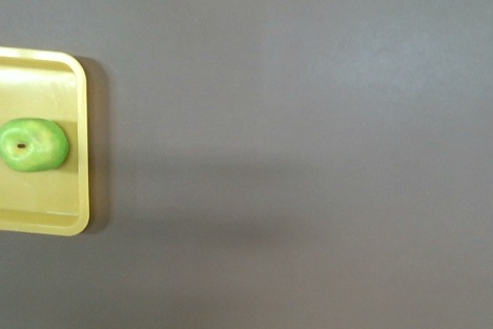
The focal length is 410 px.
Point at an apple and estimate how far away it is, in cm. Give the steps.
Position in the image: (33, 145)
Opposite edges: (32, 118), (32, 171)
Size in the image = 171 − 118 = 53 px
Real size ≈ 7.2 cm
Distance from the camera = focal length × real size / size in the image = 410 × 7.2 / 53 = 55.7 cm
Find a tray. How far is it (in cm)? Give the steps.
Position in the image: (12, 82)
Opposite edges: (27, 49), (27, 231)
Size in the image = 231 − 49 = 182 px
Real size ≈ 26.4 cm
Distance from the camera = focal length × real size / size in the image = 410 × 26.4 / 182 = 59.5 cm
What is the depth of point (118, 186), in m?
0.614
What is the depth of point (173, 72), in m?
0.575
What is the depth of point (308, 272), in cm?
62.9
